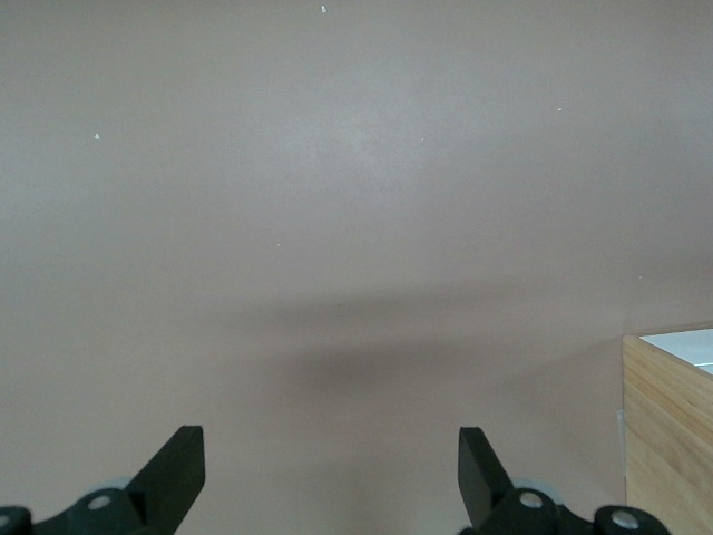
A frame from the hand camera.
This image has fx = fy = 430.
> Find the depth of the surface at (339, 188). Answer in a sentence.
Seen from the camera, the surface at (339, 188) lies at a depth of 20.9 in.
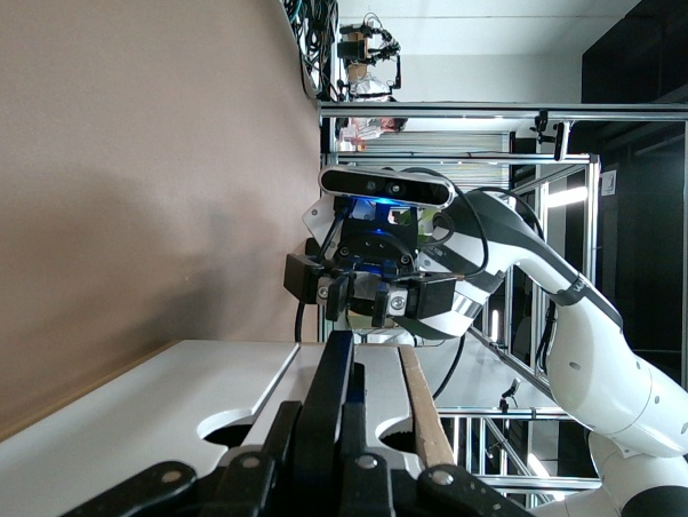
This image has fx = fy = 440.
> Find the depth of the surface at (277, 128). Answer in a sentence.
Seen from the camera, the surface at (277, 128) lies at a depth of 31.3 in.
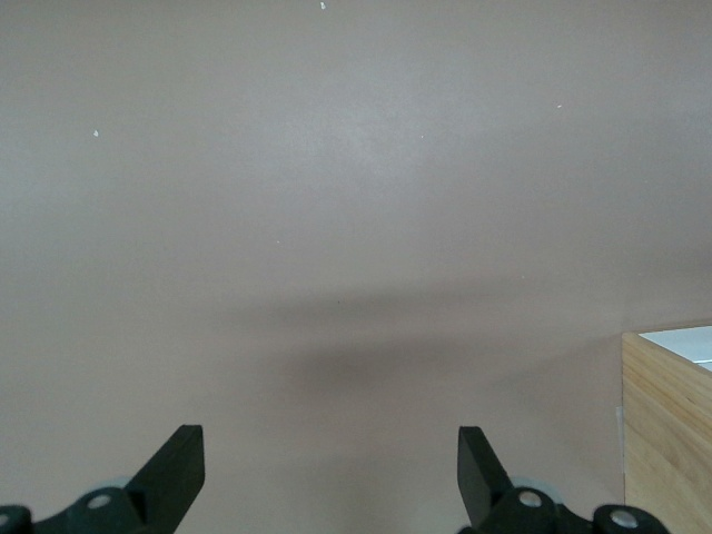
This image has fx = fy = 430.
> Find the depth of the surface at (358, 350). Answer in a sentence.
Seen from the camera, the surface at (358, 350) lies at a depth of 22.3 in.
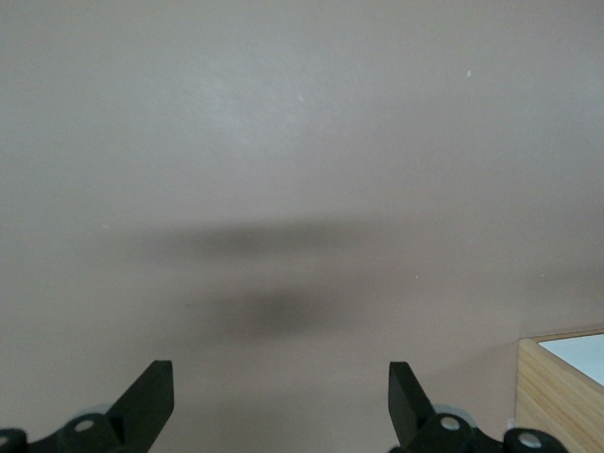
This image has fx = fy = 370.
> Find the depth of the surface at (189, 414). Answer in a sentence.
Seen from the camera, the surface at (189, 414) lies at a depth of 15.0 in.
